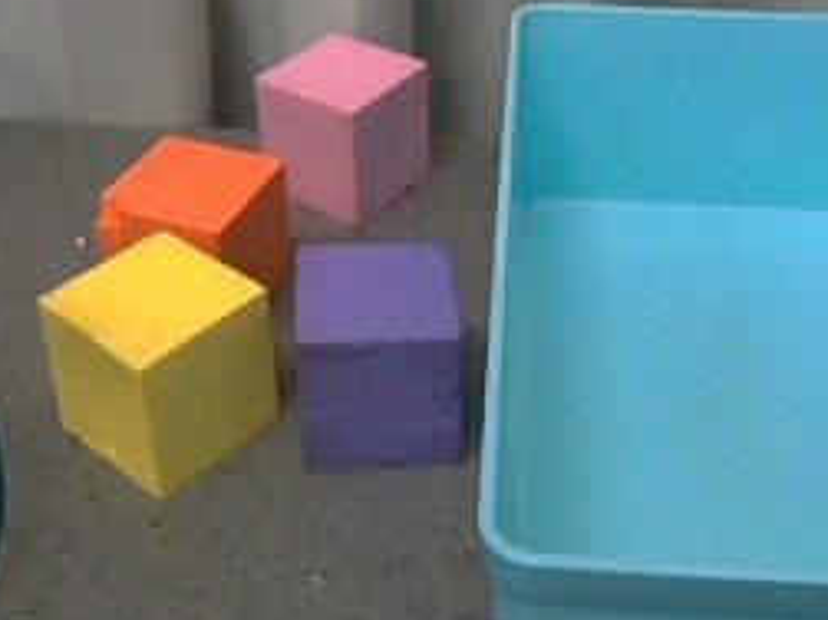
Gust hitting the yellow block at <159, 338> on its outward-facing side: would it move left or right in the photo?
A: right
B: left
A
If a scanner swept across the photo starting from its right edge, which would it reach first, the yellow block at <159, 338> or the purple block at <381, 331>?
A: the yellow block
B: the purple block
B
